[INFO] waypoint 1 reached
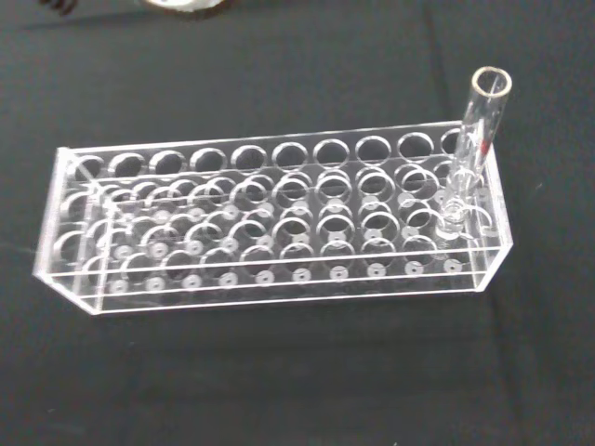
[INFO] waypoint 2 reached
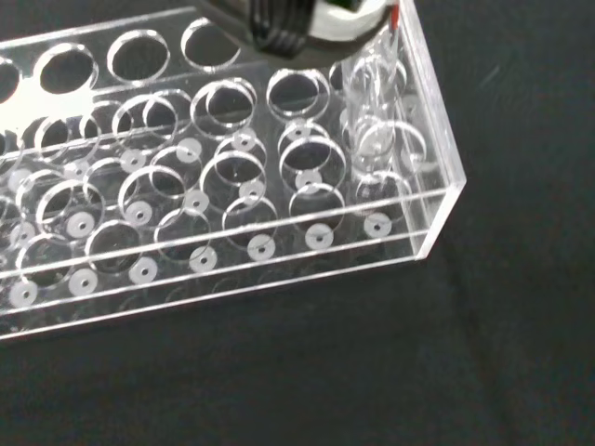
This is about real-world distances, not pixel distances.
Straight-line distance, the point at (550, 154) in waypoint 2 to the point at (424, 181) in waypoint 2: 9.1 cm.
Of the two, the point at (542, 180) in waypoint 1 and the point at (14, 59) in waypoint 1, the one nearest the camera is the point at (542, 180) in waypoint 1.
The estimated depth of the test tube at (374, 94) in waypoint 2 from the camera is 19.2 cm.
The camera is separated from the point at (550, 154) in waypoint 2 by 24.6 cm.
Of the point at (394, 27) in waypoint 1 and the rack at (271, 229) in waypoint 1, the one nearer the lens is the rack at (271, 229) in waypoint 1.
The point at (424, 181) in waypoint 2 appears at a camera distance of 18.6 cm.
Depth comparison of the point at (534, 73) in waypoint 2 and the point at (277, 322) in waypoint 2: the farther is the point at (534, 73) in waypoint 2.
